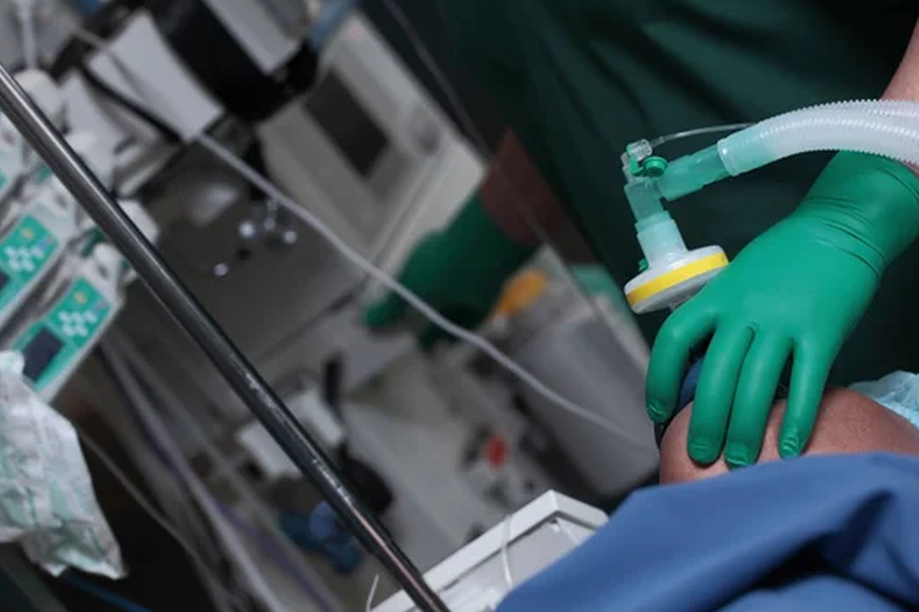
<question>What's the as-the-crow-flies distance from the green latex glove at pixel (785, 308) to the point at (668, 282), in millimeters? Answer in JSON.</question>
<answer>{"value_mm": 69}</answer>
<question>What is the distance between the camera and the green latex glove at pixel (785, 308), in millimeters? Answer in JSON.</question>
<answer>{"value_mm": 887}</answer>
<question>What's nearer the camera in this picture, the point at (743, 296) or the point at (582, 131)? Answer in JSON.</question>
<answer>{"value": "point at (743, 296)"}</answer>
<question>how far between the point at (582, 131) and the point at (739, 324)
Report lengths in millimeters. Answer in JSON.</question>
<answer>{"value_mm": 296}</answer>
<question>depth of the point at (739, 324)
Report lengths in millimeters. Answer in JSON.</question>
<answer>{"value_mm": 883}</answer>
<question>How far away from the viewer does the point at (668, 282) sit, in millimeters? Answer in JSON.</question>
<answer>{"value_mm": 900}</answer>
